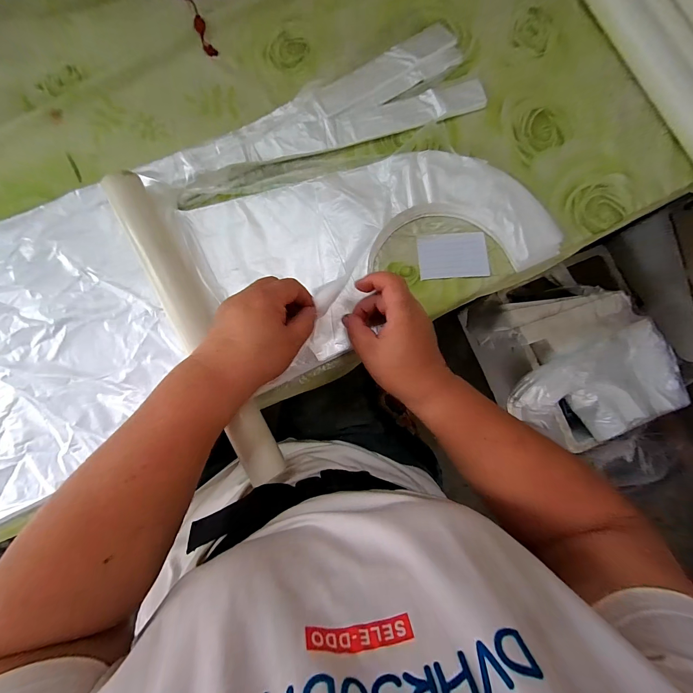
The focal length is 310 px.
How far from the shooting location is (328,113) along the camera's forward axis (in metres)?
0.401

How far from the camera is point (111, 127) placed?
39.4cm

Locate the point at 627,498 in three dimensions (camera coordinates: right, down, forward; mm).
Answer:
(887, 479, 987)

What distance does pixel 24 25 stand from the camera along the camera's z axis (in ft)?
1.317

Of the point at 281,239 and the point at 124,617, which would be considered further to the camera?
the point at 281,239

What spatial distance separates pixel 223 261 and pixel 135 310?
11.4 centimetres

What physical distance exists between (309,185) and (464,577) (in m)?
0.398

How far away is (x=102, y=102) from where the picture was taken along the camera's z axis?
39.7 cm

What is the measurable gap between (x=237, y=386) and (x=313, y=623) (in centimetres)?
16.2

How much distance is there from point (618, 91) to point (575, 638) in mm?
621

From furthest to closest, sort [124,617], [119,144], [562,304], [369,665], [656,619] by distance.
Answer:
[562,304]
[119,144]
[124,617]
[656,619]
[369,665]

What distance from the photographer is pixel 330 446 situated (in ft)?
1.290

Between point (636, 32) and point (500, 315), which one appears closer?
point (636, 32)

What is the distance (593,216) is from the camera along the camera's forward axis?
1.344 ft

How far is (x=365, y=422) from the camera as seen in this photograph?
0.456 meters

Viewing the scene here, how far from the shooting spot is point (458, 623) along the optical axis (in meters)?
0.168

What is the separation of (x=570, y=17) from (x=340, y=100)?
13.92 inches

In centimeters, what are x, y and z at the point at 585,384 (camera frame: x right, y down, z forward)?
(56.8, 9.1, 74.2)

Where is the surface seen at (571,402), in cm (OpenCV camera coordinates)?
(55.2, 13.6, 76.6)

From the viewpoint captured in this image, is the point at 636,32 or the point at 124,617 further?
the point at 636,32

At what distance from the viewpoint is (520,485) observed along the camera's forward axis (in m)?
0.292

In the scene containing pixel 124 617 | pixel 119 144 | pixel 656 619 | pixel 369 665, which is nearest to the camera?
pixel 369 665

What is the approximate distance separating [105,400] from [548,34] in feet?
2.455
